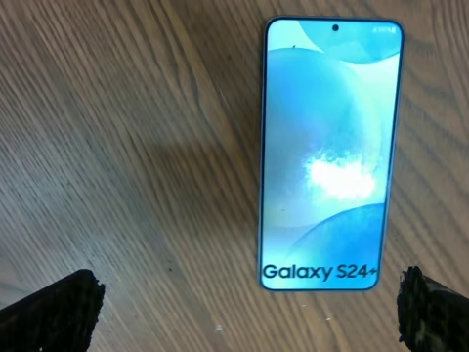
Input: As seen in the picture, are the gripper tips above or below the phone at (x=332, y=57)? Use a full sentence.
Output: The gripper tips appear below the phone at (x=332, y=57) in the picture.
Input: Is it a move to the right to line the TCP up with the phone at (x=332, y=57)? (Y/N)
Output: Y
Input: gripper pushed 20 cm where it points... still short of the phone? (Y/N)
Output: N
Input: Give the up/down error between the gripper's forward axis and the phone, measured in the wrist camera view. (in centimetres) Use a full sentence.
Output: The up/down offset of the phone from the tool axis, in the gripper frame, is 5.5 cm up.
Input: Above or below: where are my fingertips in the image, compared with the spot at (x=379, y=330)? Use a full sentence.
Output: In the image, the fingertips are above the spot at (x=379, y=330).
